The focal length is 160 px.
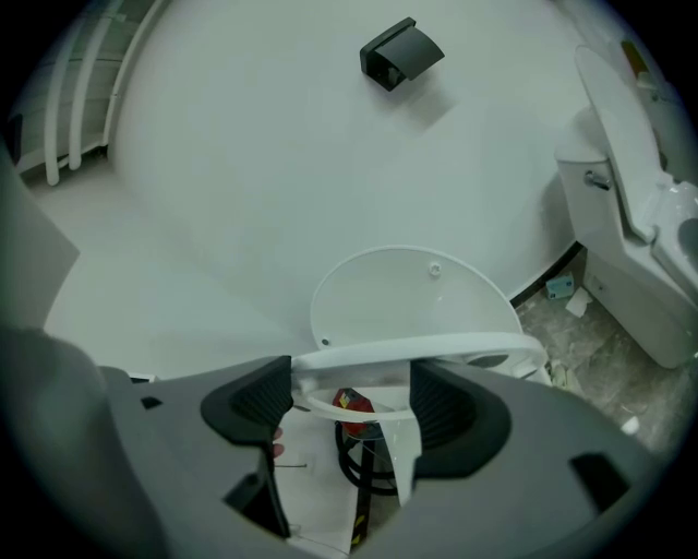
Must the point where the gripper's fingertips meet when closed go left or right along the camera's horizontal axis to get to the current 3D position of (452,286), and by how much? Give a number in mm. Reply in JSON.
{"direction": "right", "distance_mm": 152}

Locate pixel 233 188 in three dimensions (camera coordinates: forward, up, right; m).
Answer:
(0.468, 0.315, -0.395)

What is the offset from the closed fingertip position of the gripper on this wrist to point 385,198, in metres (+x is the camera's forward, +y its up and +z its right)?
(0.334, 0.284, 0.121)

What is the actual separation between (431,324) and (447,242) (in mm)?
361

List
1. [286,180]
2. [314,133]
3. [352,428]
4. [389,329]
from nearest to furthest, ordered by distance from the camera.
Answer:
[389,329], [314,133], [286,180], [352,428]

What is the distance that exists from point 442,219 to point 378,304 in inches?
14.86

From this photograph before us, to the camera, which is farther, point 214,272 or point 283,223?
point 214,272

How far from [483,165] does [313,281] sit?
2.276 feet

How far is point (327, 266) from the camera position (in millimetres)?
592

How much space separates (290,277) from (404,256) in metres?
0.532

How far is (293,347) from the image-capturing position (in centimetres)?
82.2

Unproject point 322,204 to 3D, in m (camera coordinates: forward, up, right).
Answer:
(0.476, 0.224, -0.074)

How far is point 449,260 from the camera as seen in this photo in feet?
0.612

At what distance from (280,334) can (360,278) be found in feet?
2.441

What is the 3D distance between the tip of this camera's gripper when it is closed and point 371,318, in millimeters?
176

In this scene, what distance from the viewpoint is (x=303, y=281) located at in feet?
2.108

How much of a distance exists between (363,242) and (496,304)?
1.334 feet

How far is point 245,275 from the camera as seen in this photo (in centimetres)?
67.3

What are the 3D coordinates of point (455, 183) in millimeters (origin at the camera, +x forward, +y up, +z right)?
(383, 271, 314)

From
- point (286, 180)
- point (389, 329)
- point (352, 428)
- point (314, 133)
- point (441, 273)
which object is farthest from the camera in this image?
point (352, 428)

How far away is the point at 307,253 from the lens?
574 millimetres

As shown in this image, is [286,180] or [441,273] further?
[286,180]

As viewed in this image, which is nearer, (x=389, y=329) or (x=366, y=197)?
(x=389, y=329)

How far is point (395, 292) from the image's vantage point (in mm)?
238

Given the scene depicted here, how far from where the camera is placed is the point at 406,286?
22.8 centimetres

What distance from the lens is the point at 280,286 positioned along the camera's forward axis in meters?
0.677

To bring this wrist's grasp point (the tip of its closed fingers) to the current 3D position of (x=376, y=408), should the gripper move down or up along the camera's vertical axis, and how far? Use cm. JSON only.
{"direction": "down", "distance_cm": 23.8}
